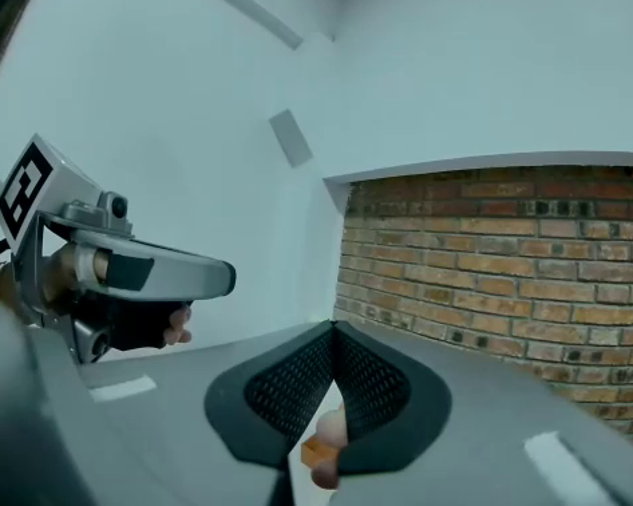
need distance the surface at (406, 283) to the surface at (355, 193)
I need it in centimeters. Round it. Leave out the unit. 44
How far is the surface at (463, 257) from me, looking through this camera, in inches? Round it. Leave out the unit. 21
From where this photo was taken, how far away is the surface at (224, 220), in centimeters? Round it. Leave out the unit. 70
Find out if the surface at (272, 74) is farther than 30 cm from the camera yes
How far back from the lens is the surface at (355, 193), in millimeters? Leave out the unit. 854
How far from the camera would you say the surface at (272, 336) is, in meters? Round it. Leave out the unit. 0.71
